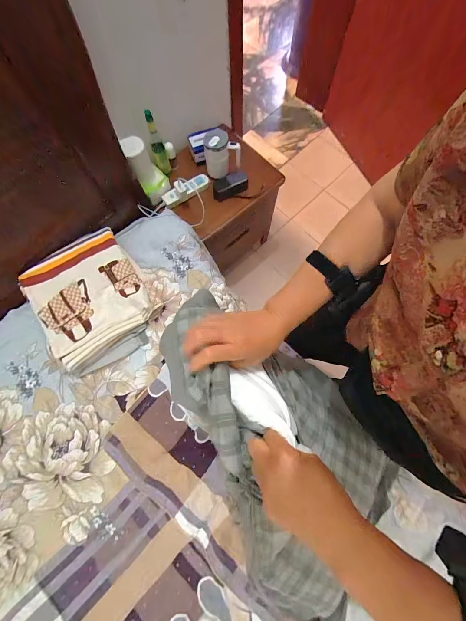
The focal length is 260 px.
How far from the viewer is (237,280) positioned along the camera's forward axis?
5.057ft

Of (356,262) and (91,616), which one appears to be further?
(91,616)

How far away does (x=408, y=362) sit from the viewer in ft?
1.01

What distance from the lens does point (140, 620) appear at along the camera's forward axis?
0.61 metres

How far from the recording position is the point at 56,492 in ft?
2.25

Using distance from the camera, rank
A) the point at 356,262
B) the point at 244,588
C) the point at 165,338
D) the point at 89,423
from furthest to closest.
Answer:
the point at 89,423 > the point at 244,588 > the point at 165,338 > the point at 356,262

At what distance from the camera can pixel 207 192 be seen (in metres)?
1.02

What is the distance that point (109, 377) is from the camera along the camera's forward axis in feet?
2.49

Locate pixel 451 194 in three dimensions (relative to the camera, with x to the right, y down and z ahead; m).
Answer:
(0.174, -0.092, 0.205)

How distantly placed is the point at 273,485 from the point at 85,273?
0.74 m

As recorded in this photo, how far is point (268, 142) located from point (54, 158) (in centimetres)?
148.4

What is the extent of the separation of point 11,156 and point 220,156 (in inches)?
24.27

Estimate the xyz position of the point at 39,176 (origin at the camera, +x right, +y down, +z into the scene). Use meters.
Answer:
(-0.538, -0.373, 0.720)

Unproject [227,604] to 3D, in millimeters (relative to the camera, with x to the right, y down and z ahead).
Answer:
(-14, 698, 613)

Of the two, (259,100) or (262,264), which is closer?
(262,264)

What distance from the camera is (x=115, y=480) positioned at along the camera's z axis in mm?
690

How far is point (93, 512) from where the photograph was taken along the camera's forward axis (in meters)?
0.68

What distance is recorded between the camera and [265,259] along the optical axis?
1.53 meters

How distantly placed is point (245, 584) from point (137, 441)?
1.383 feet

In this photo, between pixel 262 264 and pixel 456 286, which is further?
pixel 262 264

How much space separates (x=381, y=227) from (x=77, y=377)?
0.83 m

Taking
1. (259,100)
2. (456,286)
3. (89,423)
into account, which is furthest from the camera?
(259,100)

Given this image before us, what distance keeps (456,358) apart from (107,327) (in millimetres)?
758
